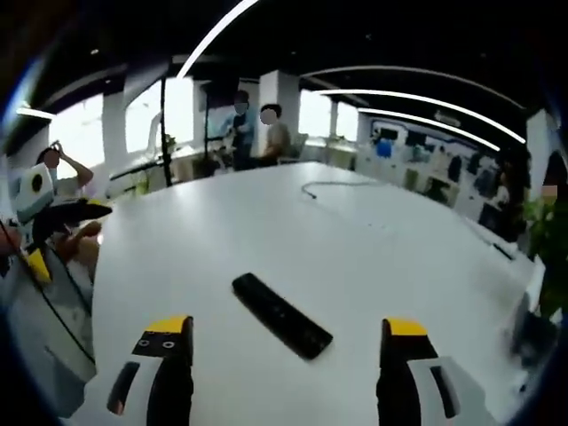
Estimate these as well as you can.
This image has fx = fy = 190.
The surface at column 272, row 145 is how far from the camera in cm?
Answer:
209.4 centimetres.
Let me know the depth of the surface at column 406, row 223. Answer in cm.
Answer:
46.6 centimetres.
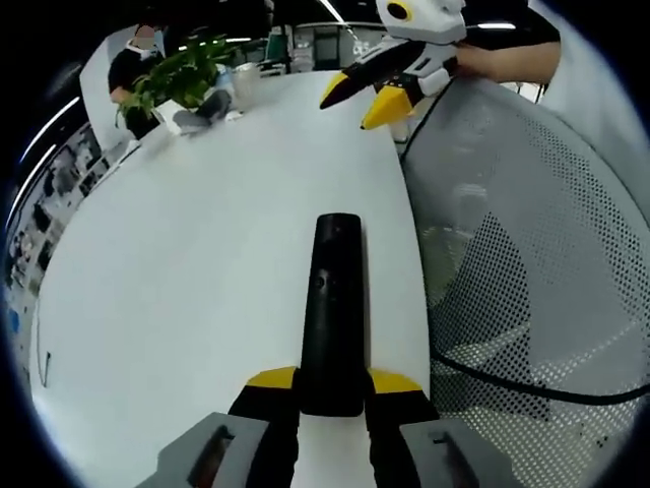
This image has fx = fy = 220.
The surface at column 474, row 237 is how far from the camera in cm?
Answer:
17.9 centimetres.
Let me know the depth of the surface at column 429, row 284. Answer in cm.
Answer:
18.4 centimetres.
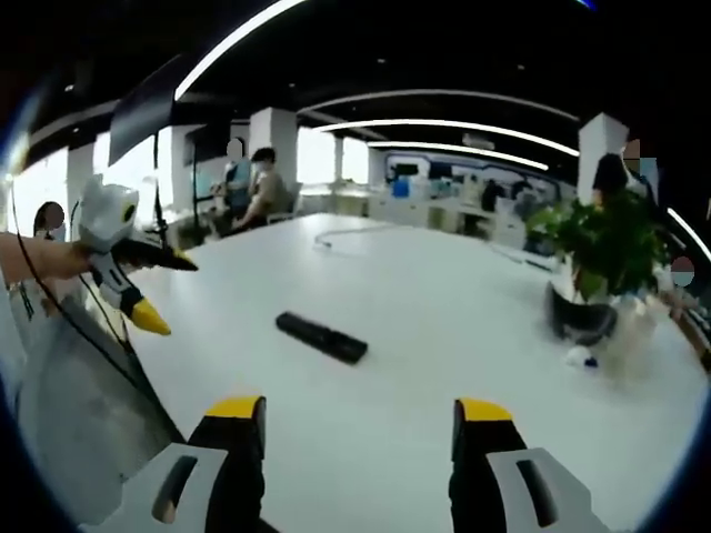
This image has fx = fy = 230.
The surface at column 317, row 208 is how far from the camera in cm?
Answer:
274.4 centimetres.
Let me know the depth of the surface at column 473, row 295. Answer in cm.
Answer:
46.9 centimetres.
